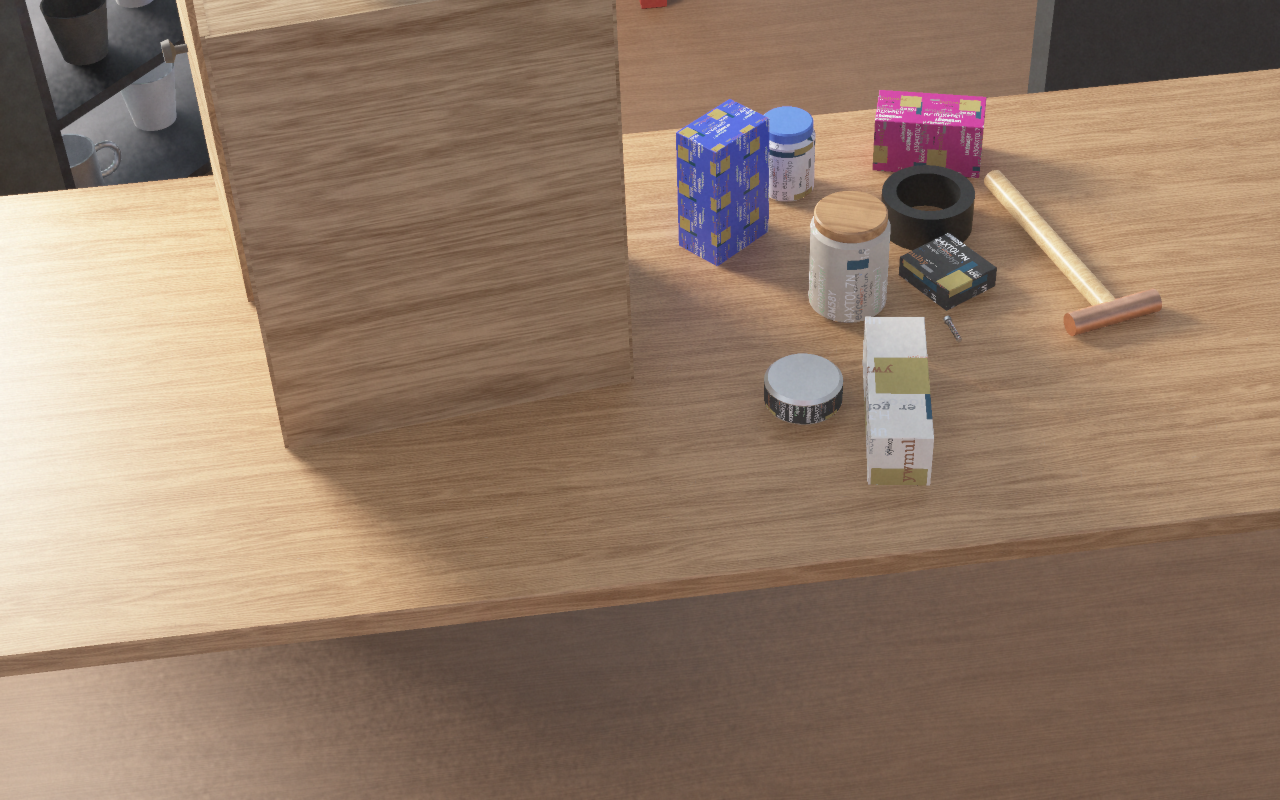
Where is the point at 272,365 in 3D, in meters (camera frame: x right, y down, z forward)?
(-0.380, -0.036, 2.092)

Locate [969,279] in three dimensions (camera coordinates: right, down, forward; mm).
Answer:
(375, -137, 2302)

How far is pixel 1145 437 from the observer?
2139mm

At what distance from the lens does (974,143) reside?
246.3cm

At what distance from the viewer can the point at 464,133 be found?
196.9cm

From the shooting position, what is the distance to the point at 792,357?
2.202m

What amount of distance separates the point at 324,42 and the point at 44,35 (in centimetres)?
111.0

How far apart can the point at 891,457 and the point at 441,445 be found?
0.480 metres

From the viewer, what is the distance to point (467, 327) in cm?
212.6

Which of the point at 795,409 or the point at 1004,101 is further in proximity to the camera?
the point at 1004,101

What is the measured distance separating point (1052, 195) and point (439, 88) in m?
0.877

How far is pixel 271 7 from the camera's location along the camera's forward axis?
186.9 cm

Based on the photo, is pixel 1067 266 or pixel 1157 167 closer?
pixel 1067 266

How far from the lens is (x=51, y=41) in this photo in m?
2.807

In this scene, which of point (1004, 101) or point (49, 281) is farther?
point (1004, 101)

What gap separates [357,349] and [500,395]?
0.577 ft

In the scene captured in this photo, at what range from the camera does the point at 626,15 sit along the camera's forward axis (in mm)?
4411
